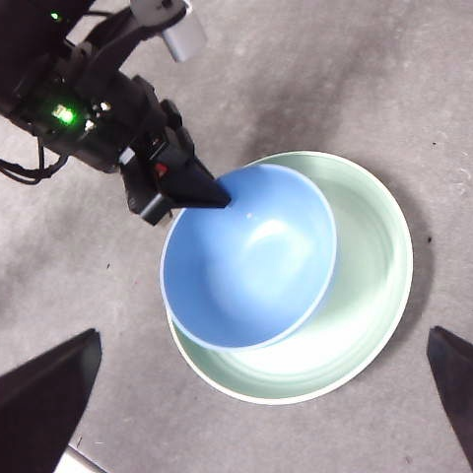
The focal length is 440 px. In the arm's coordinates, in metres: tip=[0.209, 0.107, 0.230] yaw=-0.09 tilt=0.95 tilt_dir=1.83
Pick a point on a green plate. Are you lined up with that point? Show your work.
Green plate: at (307, 365)
Spot straight below the gripper: (403, 421)
Gap right in the image ≈ -0.062 m
Gap up in the image ≈ 0.040 m
Image right, in the arm's axes = (cos(yaw), sin(yaw)) = (cos(-0.09), sin(-0.09)) = (0.996, -0.090)
Image up, in the arm's axes = (-sin(yaw), cos(yaw)) = (0.090, 0.996)
Move = gap right × image right + gap up × image up = -0.062 × (0.996, -0.090) + 0.040 × (0.090, 0.996) = (-0.058, 0.045) m
Goal = tip + move = (0.209, 0.107) + (-0.058, 0.045) = (0.151, 0.152) m
Distance to move = √((-0.058)² + 0.045²) = 0.073 m
Lined up (within 0.02 m)? 0.073 ≥ 0.02, so no
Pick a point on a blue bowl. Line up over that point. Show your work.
Blue bowl: at (246, 266)
Spot straight below the gripper: (403, 421)
Gap right in the image ≈ -0.104 m
Gap up in the image ≈ 0.119 m
Image right, in the arm's axes = (cos(yaw), sin(yaw)) = (cos(-0.09), sin(-0.09)) = (0.996, -0.090)
Image up, in the arm's axes = (-sin(yaw), cos(yaw)) = (0.090, 0.996)
Move = gap right × image right + gap up × image up = -0.104 × (0.996, -0.090) + 0.119 × (0.090, 0.996) = (-0.093, 0.128) m
Goal = tip + move = (0.209, 0.107) + (-0.093, 0.128) = (0.116, 0.235) m
Distance to move = √((-0.093)² + 0.128²) = 0.158 m
Lined up already (within 0.02 m)? 0.158 ≥ 0.02, so no
